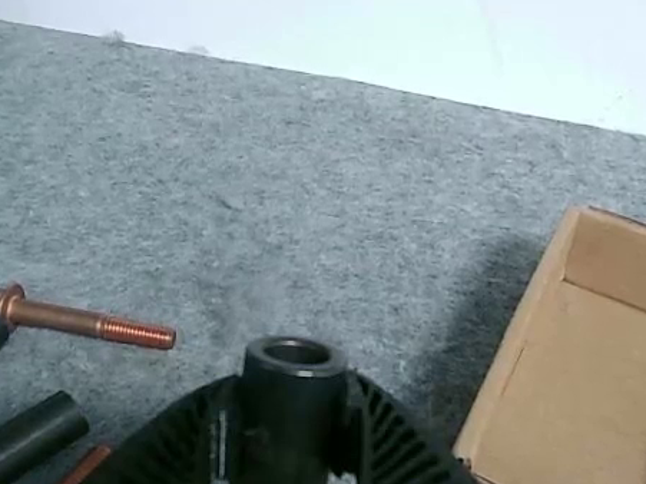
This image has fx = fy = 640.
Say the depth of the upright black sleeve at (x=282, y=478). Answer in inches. 4.7 inches.
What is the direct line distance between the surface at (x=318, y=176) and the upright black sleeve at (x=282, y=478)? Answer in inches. 10.2 inches.
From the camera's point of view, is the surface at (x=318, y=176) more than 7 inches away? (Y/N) Y.
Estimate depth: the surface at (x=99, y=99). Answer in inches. 16.1 inches.
